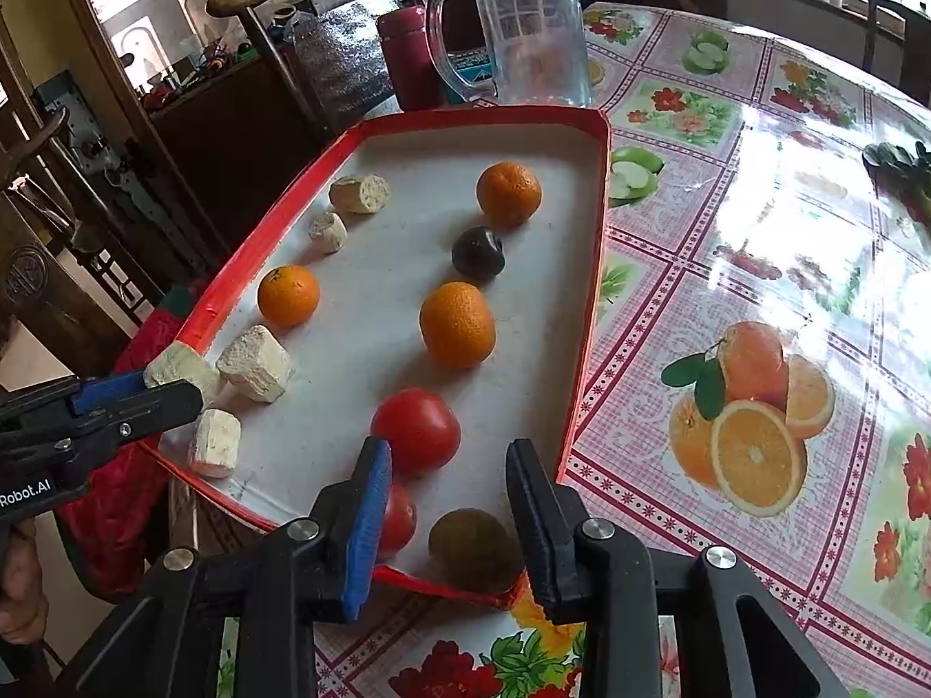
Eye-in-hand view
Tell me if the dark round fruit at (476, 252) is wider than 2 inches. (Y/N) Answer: N
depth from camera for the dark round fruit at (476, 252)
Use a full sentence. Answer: Seen from the camera, the dark round fruit at (476, 252) lies at a depth of 0.200 meters.
